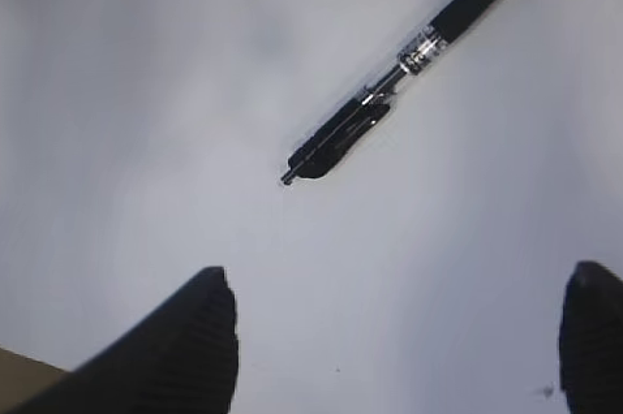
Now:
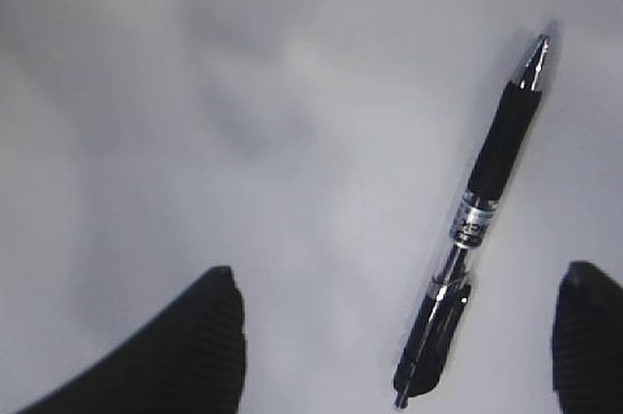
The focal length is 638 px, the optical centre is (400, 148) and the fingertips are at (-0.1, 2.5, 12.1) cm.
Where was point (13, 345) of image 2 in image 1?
out of view
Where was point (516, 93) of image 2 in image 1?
out of view
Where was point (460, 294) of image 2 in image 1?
[379, 110]
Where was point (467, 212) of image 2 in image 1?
[421, 42]
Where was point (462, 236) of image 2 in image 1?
[408, 59]
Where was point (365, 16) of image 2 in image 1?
out of view
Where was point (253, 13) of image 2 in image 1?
out of view
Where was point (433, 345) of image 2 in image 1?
[335, 142]
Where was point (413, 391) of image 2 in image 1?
[304, 172]
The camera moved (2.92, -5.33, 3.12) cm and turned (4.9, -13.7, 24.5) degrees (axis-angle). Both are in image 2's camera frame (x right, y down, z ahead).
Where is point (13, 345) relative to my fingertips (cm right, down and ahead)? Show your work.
Same point in image 1: out of view, so can't triangulate
Depth by eye: about 30.7 cm
Right of the camera: about -18.4 cm
Down from the camera: about 9.4 cm
Offset = (right, down, depth) - fingertips = (-18.4, 9.4, 30.7) - (-0.1, 2.5, 12.1) = (-18.3, 6.9, 18.6) cm
Would the fingertips close on that exact spot? no
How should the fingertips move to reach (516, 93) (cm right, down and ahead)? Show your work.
Same point in image 1: out of view, so can't triangulate
Depth by eye: about 19.3 cm
Right of the camera = (x - centre x) * depth / focal length = (516 - 400) * 19.3 / 638 = 3.5 cm
Down from the camera = (y - centre y) * depth / focal length = (93 - 148) * 19.3 / 638 = -1.7 cm
Offset = (right, down, depth) - fingertips = (3.5, -1.7, 19.3) - (-0.1, 2.5, 12.1) = (3.6, -4.2, 7.2) cm
Would the fingertips close on that exact spot? no
